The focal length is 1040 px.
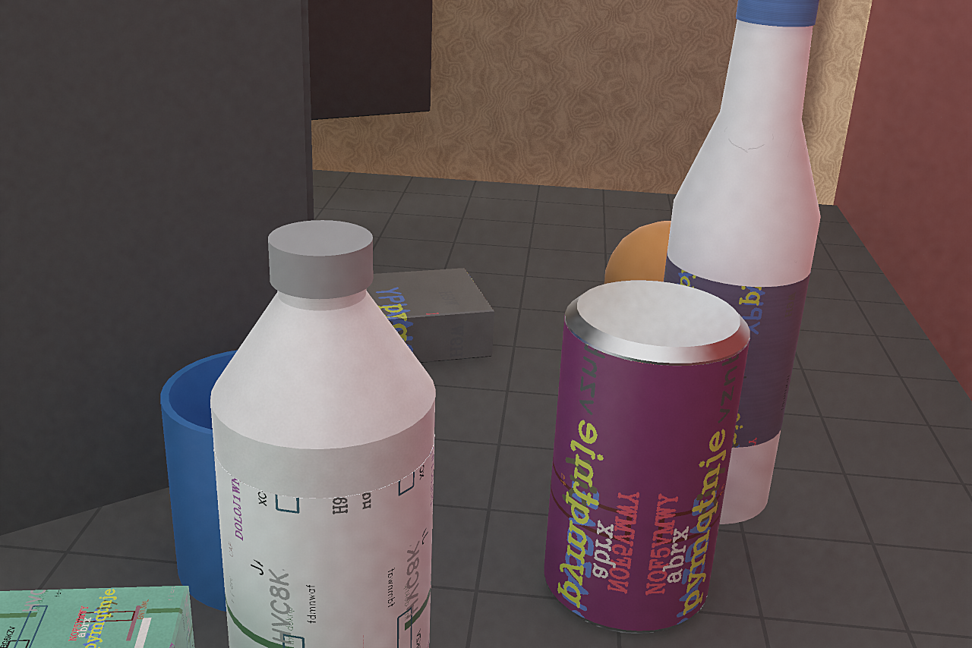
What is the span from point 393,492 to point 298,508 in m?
0.028

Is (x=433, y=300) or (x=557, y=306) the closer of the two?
(x=433, y=300)

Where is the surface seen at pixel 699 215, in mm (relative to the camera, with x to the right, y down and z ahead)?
(86, -44, 416)

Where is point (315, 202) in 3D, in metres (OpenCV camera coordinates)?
(-0.139, -0.099, 0.849)

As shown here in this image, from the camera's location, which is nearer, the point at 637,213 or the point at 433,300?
the point at 433,300

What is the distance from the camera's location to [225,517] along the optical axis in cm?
31.9

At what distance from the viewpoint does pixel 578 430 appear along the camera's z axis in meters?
0.371

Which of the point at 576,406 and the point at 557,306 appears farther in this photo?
the point at 557,306

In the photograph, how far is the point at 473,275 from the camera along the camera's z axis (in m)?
0.720

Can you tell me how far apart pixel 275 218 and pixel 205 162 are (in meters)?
0.041

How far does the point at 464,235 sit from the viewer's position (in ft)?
2.597

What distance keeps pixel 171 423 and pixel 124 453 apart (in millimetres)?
91

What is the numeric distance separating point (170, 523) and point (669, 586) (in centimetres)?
21.3

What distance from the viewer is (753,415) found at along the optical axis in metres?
0.442

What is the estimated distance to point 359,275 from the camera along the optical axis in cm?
29.6

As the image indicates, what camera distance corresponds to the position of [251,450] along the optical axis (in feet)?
0.972

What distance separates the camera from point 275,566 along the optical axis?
31.0cm
